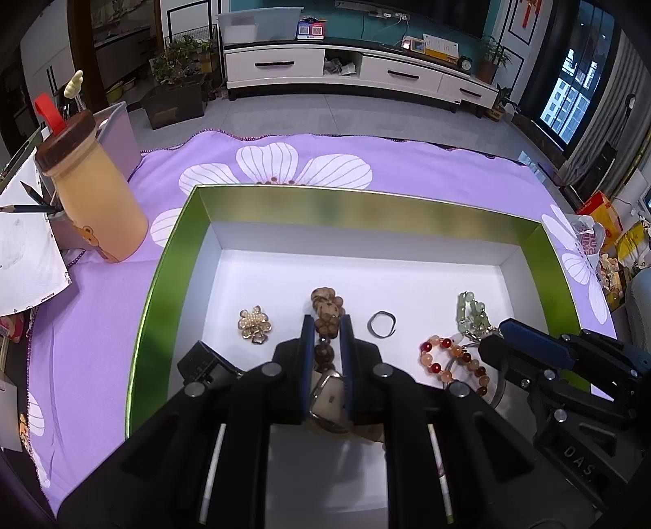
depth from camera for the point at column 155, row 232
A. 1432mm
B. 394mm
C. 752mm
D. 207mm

D. 207mm

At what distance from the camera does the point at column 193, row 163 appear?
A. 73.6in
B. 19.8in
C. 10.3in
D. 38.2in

C. 10.3in

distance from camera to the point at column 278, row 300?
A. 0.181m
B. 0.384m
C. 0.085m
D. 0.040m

A. 0.181m

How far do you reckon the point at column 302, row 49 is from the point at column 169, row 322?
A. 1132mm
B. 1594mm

B. 1594mm

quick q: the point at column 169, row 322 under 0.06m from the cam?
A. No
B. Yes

A. No

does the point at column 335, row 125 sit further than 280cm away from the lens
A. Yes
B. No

B. No

